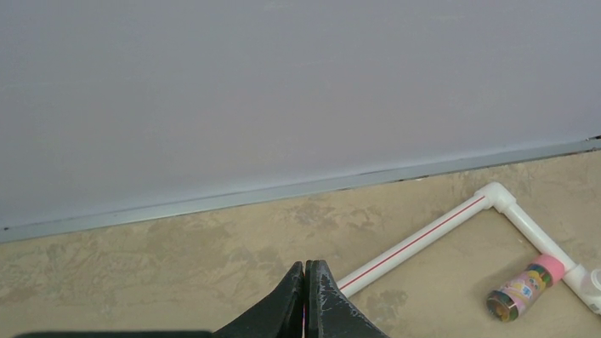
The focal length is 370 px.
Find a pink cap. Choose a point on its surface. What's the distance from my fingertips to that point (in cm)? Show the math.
Where the fingertips would meet: pixel (311, 269), depth ≈ 14.8 cm
Pink cap: pixel (547, 261), depth ≈ 51.4 cm
Ahead = object depth - fingertip depth = 51.4 - 14.8 = 36.6 cm
Right of the fingertips ≈ 31.4 cm
Down from the fingertips ≈ 5.1 cm
Distance = sqrt(ahead^2 + right^2 + down^2) = sqrt(36.6^2 + 31.4^2 + 5.1^2) = 48.5 cm
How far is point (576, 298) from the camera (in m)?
0.530
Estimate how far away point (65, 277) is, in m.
0.459
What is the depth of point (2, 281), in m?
0.448
